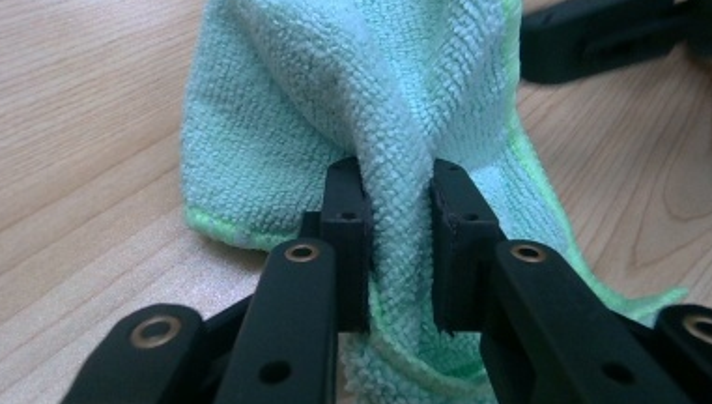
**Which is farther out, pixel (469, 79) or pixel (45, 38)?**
Pixel (45, 38)

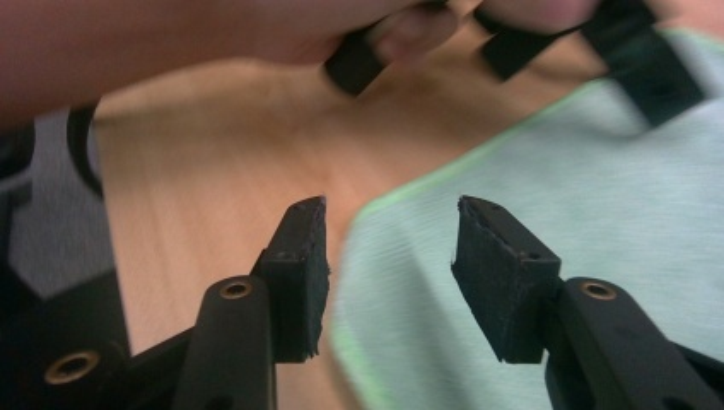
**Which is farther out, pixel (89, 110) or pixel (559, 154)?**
Pixel (89, 110)

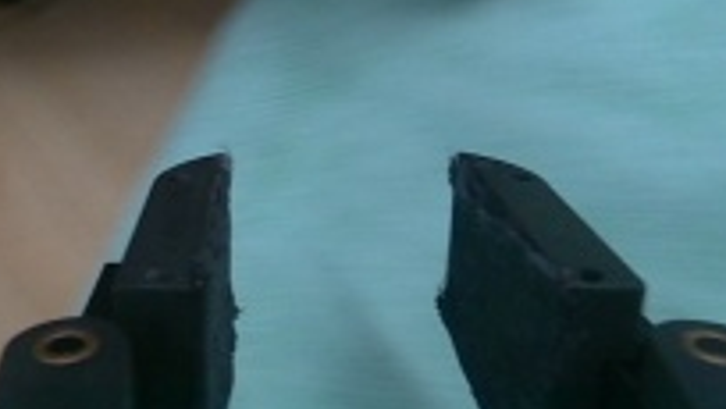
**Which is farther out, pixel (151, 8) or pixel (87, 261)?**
Pixel (151, 8)

